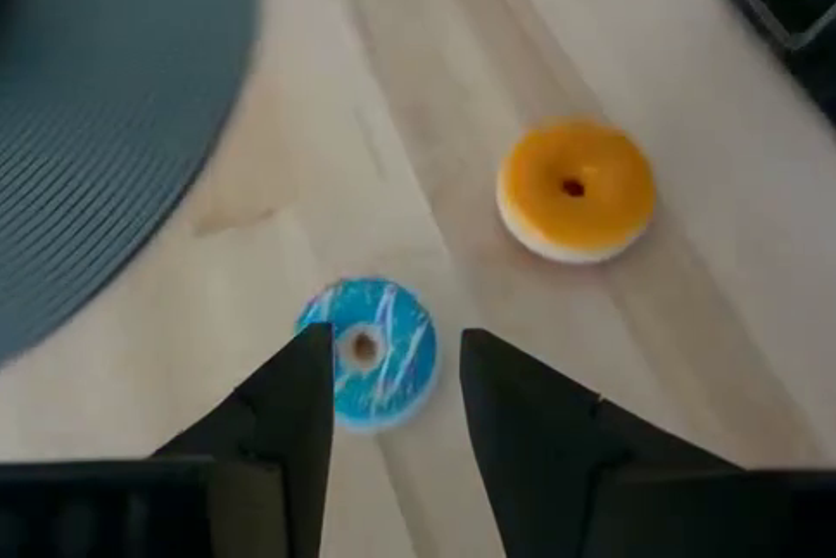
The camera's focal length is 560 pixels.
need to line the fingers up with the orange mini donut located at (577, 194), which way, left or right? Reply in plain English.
The lateral correction needed for the orange mini donut located at (577, 194) is to the right.

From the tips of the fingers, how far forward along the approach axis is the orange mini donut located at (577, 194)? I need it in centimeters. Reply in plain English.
The orange mini donut located at (577, 194) lies ahead of the gripper tips, along the gripper axis, by 10.7 cm.

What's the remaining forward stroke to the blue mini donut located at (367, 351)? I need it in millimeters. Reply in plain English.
The forward offset of the blue mini donut located at (367, 351) from the gripper's fingertips along the gripper's axis is 77 mm.

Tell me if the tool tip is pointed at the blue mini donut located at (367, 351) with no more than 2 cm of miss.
Nope

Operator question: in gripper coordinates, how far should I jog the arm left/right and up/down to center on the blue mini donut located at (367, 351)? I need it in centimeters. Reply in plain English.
In the end effector's frame, pointing the fingers straight at the blue mini donut located at (367, 351) calls for a shift of 0.6 cm to the left and 4.3 cm down.

